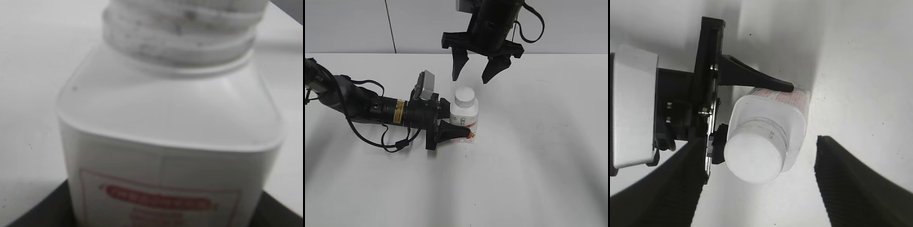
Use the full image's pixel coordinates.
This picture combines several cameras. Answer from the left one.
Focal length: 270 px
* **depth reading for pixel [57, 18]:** 37.0 cm
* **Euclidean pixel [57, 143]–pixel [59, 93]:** 5.9 cm
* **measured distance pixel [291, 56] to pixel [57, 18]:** 30.9 cm
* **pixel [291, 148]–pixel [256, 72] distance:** 11.1 cm
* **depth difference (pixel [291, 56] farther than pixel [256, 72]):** 4.3 cm
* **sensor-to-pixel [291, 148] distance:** 18.9 cm
